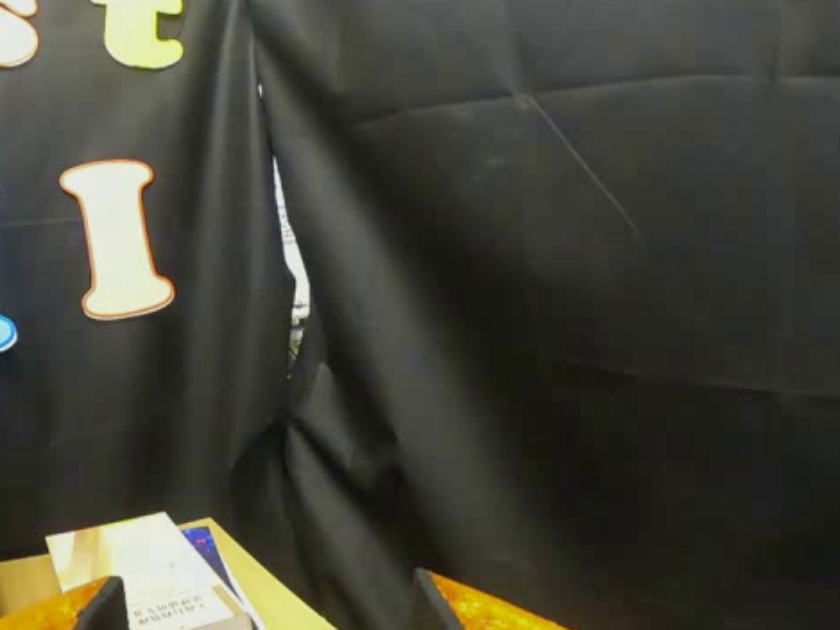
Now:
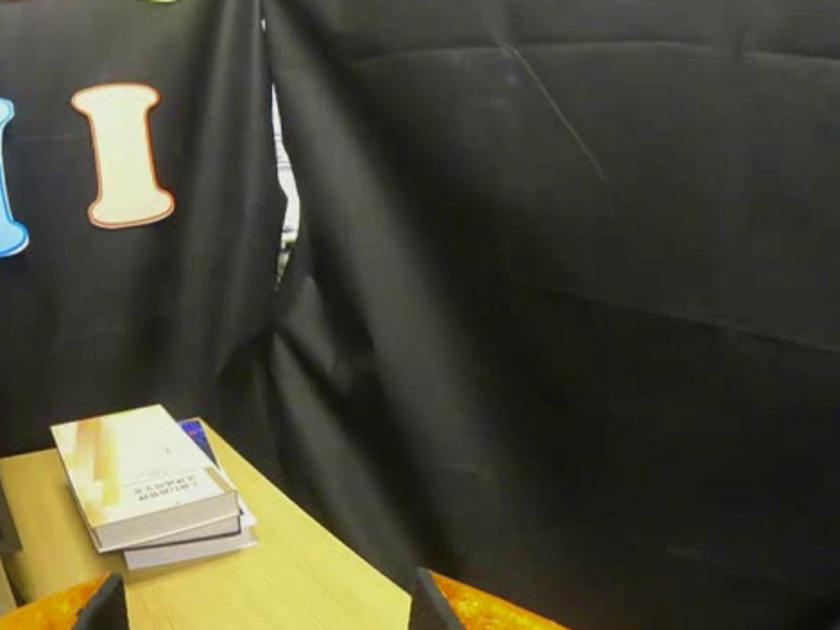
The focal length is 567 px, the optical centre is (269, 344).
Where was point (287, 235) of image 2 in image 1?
[297, 319]
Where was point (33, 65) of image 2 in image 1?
[16, 141]
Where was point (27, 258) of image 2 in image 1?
[17, 356]
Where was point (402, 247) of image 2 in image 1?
[420, 326]
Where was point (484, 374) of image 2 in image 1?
[518, 461]
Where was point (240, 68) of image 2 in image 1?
[238, 139]
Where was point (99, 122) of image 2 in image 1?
[89, 203]
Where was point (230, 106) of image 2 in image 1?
[229, 181]
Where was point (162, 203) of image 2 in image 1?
[161, 290]
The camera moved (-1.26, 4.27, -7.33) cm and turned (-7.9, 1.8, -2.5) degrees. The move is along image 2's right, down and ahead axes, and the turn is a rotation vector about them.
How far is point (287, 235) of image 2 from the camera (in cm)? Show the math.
Match in image 1: (297, 319)
Lens distortion: too large to triangulate
Depth by eye ≈ 119.0 cm
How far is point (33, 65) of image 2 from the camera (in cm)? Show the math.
Match in image 1: (16, 141)
Lens distortion: too large to triangulate
Depth by eye ≈ 82.2 cm
